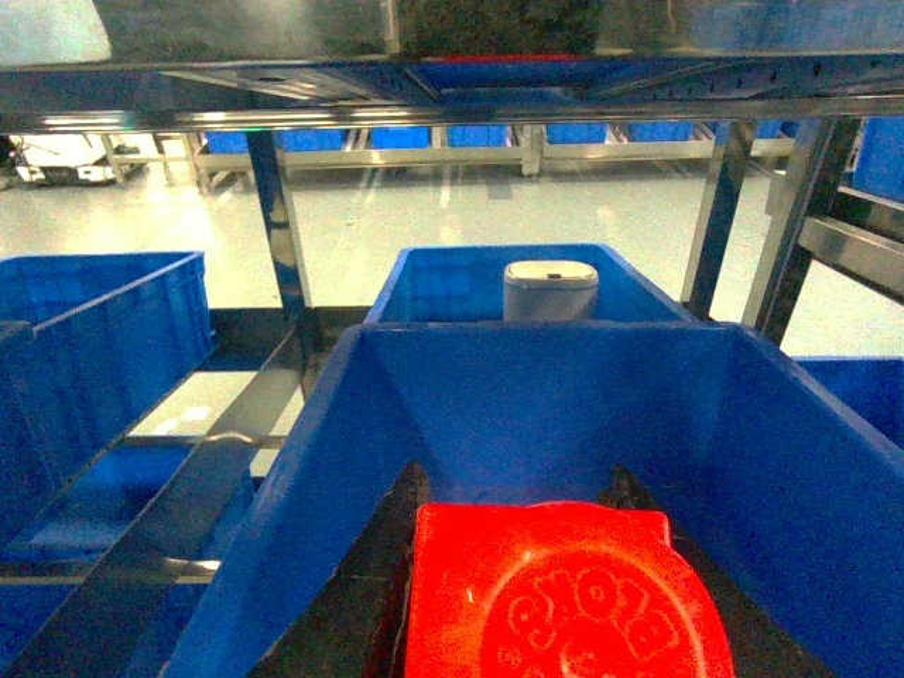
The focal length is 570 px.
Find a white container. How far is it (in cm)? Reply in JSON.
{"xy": [551, 290], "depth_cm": 77.6}
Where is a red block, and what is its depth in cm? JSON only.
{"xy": [558, 595], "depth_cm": 6.3}
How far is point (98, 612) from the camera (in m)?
0.42
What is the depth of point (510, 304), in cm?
81.3
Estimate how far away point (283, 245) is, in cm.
86.5
